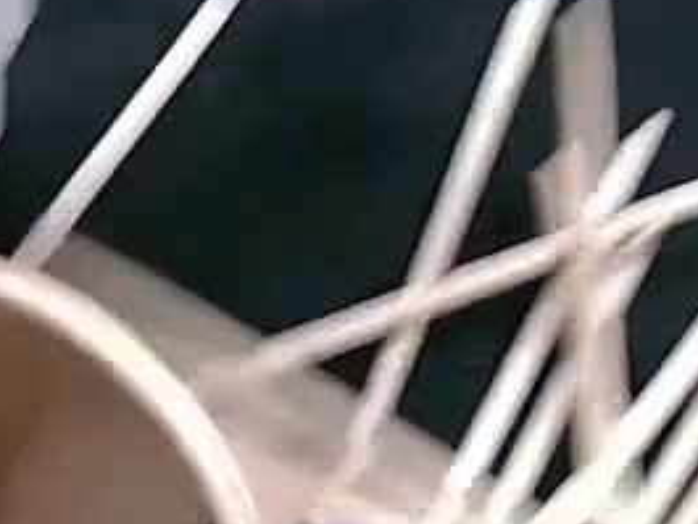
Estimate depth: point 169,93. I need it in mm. About 263 mm.
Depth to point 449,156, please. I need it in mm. About 275 mm.
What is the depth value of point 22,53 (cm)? About 25.7 cm.
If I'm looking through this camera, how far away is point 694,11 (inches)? About 11.8 in.
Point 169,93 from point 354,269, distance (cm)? About 5.5 cm.
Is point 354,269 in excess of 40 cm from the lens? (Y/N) N.
